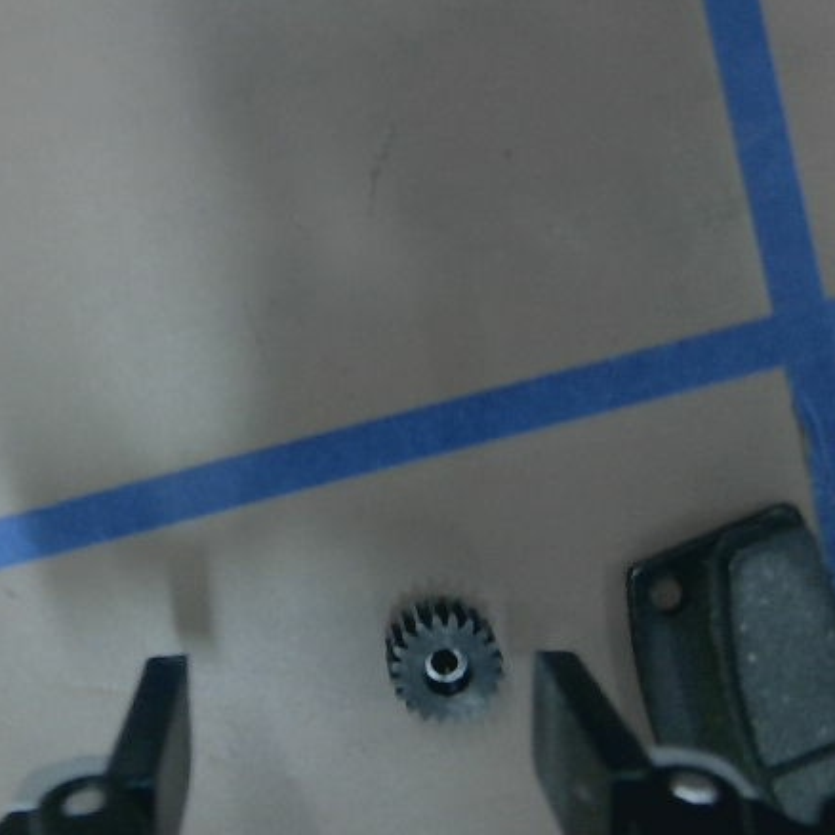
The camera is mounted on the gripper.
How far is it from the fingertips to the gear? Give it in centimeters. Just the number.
2.1
